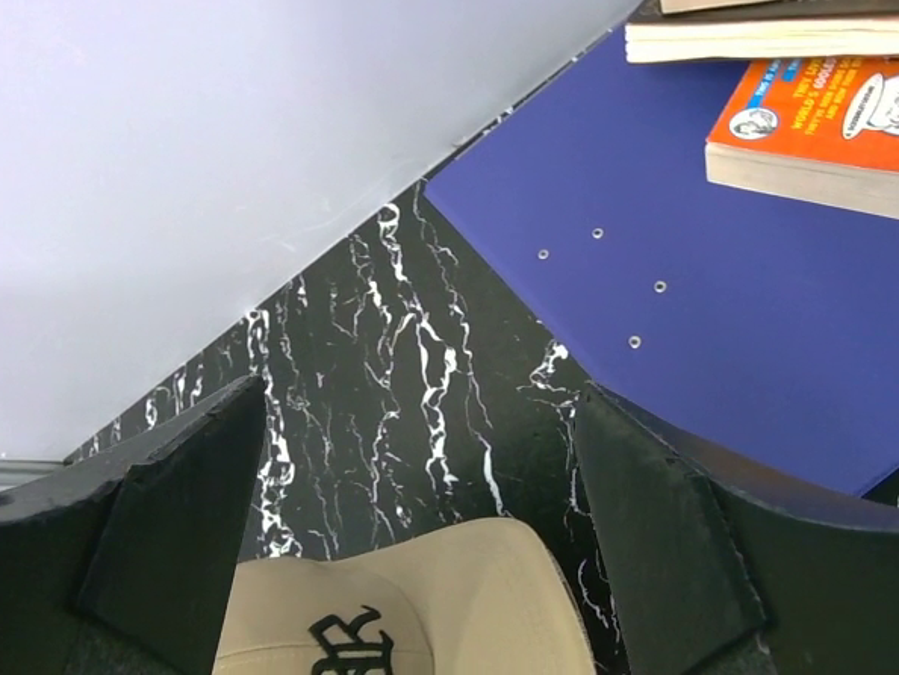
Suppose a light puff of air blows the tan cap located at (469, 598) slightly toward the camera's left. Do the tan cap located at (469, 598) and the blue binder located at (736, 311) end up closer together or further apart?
further apart
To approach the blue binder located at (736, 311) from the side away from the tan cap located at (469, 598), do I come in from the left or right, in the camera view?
right
